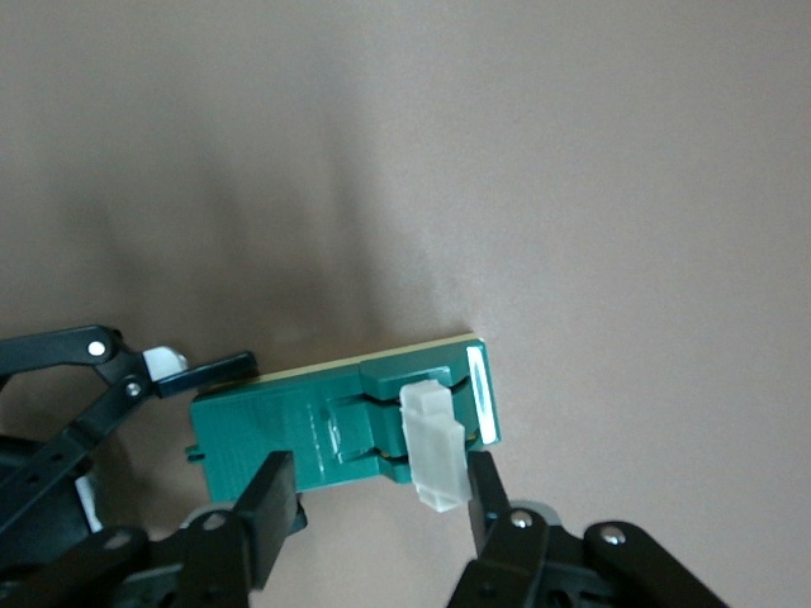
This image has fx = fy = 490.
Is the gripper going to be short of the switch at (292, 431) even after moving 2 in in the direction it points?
No
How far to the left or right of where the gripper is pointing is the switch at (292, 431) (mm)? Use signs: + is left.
35
